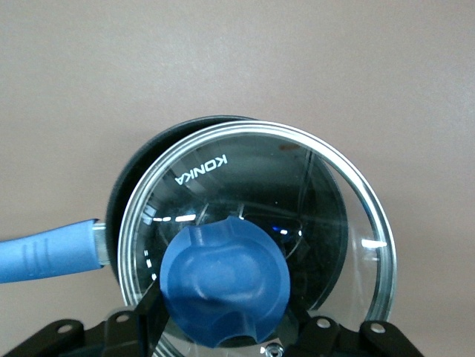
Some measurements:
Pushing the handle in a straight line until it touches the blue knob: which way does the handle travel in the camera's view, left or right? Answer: right
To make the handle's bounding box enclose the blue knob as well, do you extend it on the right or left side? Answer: right
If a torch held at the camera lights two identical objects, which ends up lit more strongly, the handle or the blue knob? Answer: the blue knob
